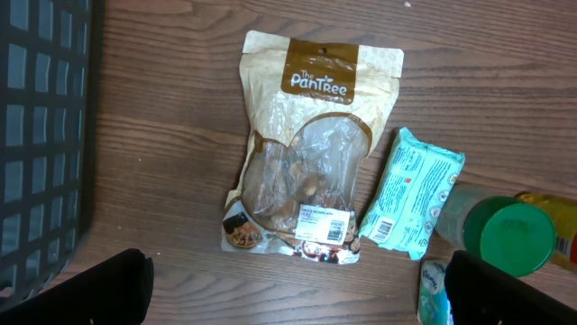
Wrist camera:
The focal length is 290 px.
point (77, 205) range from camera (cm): 26.6
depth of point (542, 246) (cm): 24.5
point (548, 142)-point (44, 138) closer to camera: point (44, 138)
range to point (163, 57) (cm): 29.4
